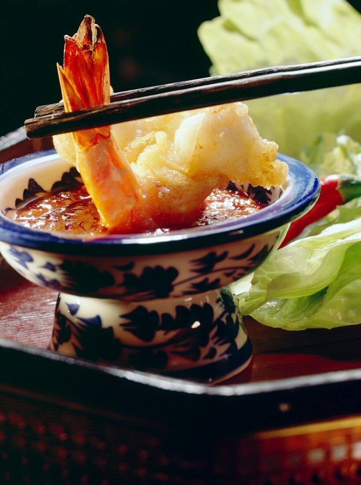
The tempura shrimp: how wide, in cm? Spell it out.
Four centimetres

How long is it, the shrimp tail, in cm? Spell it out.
Six centimetres

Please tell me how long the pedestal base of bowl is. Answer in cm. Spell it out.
Six centimetres

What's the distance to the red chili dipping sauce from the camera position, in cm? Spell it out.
Twenty-seven centimetres

